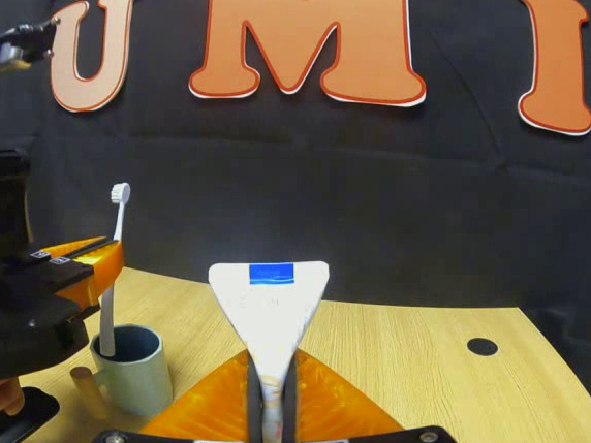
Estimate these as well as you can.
(1) depth of the point at (311, 32)
Round it.
Solution: 0.38 m
(2) Estimate how far from the lens the point at (497, 212) is. Round it.
Solution: 0.43 m
(3) the point at (298, 303) vs the point at (539, 221), which is further away
Solution: the point at (539, 221)
(4) Measure the straight-line distance from the point at (130, 349) to the point at (311, 32). Round it.
Solution: 0.50 m
(5) Which one is farther, camera-wise: the point at (130, 349) or the point at (456, 243)?
Solution: the point at (456, 243)
